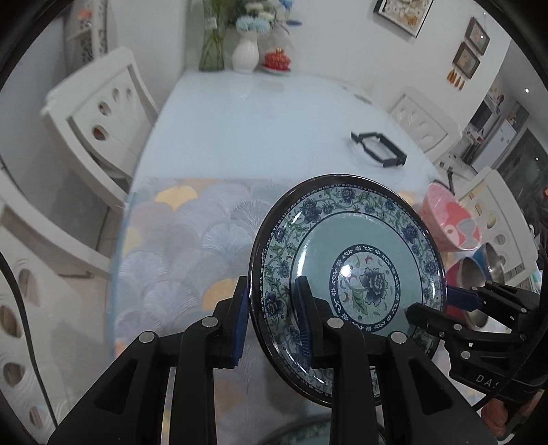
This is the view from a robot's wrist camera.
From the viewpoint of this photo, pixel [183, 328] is 17 centimeters away.
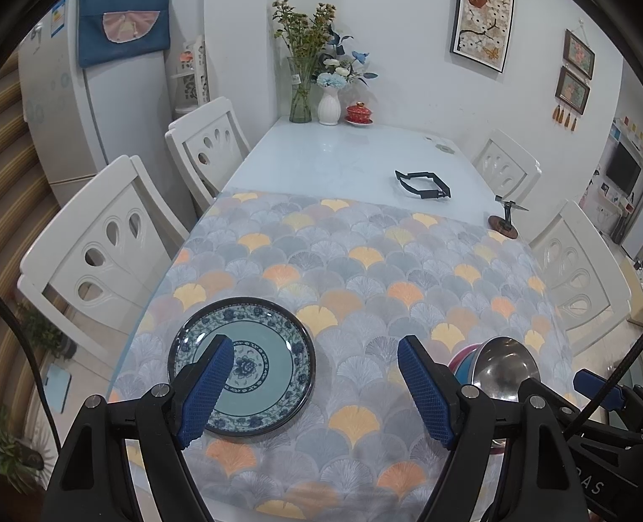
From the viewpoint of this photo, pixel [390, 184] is 62 centimeters away.
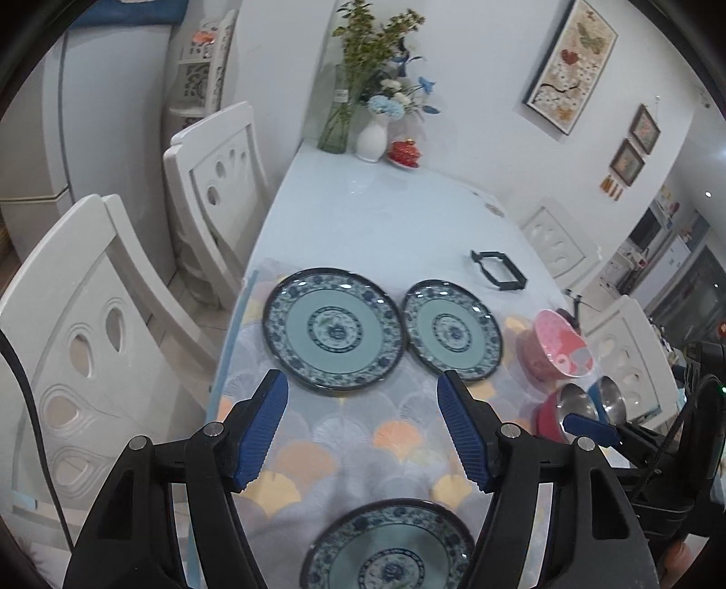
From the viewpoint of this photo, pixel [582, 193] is 95 centimeters away.
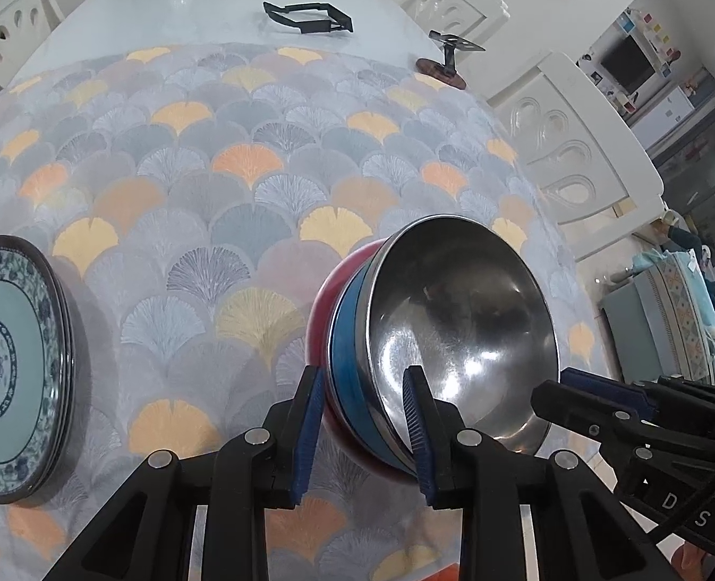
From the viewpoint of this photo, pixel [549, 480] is 6 centimeters away.
